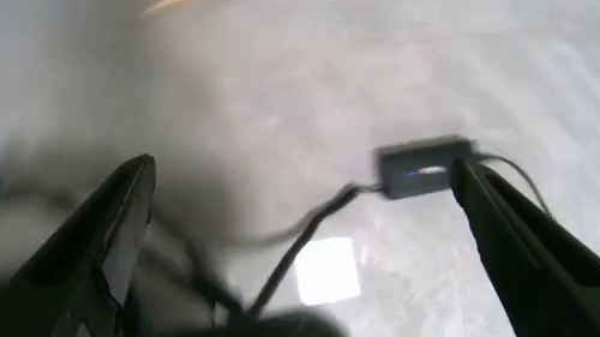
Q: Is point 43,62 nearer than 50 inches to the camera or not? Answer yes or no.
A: Yes
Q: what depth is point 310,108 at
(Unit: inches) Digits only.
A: 32.8
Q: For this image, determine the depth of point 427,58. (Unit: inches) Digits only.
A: 34.2
